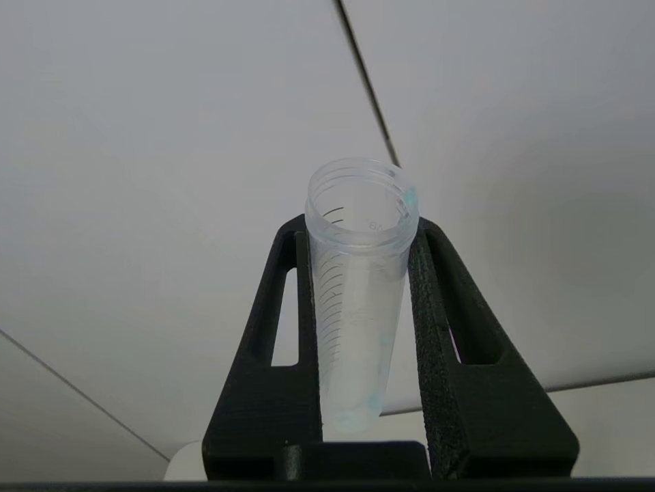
Q: Quick one: the point at (333,100) or the point at (468,229), which is farther out from the camera?
A: point at (468,229)
Q: Determine whether the point at (402,376) is located at a distance greater than 20 cm from the camera. (Y/N)
A: Y
Q: how far away is the point at (217,137) from the camera in this shot
I need it in centimeters.
A: 28.7
Q: I need to know which is nearer the camera, the point at (125,344) or the point at (112,210).
A: point at (112,210)
Q: What is the distance between the camera and the point at (638,45), in centimeters?
A: 23.9
